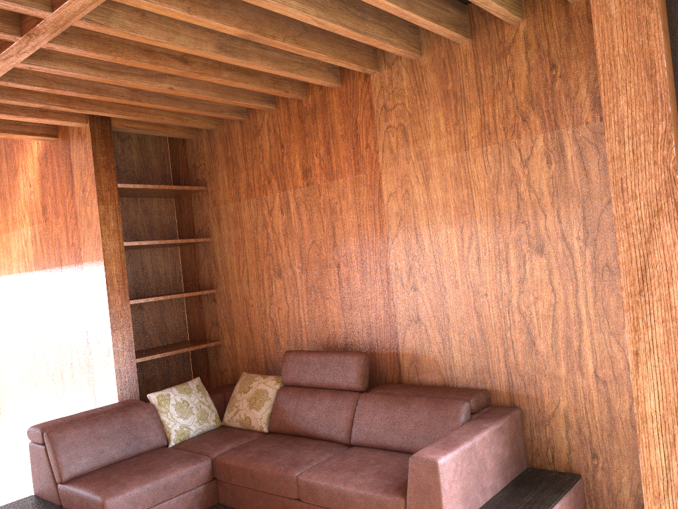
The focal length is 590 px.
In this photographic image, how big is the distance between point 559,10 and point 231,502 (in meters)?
2.89

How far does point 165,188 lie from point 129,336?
1.03 meters

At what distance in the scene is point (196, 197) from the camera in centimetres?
440

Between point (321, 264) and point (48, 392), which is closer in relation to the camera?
point (321, 264)

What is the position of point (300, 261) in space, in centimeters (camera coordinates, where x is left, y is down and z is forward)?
(31, 2, 375)

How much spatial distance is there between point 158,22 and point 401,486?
2.22 m

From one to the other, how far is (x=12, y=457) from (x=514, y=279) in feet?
13.7

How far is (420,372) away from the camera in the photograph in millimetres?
3220

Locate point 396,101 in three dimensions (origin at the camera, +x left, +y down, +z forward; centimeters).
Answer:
(-26, -85, 321)

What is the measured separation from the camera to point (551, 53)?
266cm

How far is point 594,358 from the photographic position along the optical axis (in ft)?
8.61

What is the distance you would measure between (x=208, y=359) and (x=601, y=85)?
12.8 feet

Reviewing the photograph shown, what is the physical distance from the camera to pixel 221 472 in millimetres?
3109

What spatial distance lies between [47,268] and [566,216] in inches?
137

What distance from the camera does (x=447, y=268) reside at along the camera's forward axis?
121 inches

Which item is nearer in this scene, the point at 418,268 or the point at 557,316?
the point at 557,316

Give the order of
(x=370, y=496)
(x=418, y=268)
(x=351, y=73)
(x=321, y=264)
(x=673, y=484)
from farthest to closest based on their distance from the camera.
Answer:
(x=321, y=264)
(x=351, y=73)
(x=418, y=268)
(x=370, y=496)
(x=673, y=484)

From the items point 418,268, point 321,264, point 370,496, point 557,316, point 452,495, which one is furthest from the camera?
point 321,264

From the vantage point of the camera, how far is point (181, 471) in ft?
9.86

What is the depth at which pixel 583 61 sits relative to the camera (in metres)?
2.57

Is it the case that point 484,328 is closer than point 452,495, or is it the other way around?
point 452,495

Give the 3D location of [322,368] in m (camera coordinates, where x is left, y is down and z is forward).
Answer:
(0.15, 0.64, 3.37)

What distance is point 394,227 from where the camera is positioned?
10.7 ft
